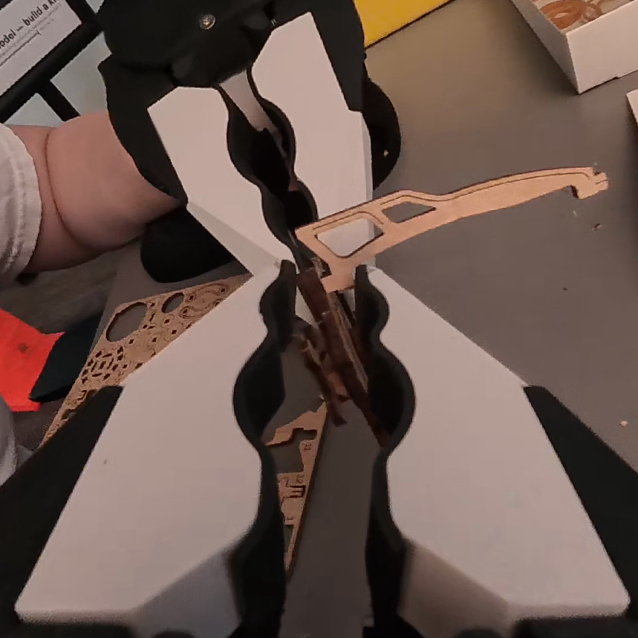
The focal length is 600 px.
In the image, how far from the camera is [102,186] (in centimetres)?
39.7

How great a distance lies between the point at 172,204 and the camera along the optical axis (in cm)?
39.7

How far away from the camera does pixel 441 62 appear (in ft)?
1.29

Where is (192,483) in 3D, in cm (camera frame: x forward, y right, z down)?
(7.9, -1.6, 2.1)

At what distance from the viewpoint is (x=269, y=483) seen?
7.9cm

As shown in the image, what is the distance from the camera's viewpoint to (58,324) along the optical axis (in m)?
2.00

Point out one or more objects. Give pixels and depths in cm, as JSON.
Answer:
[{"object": "lever", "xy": [447, 208], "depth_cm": 14.8}, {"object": "table", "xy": [547, 339], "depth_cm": 21.6}]

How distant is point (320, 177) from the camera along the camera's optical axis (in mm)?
177

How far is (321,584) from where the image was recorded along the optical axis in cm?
19.8

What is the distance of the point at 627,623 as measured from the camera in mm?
62

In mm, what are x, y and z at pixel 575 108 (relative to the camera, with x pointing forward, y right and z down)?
(295, 128, -105)
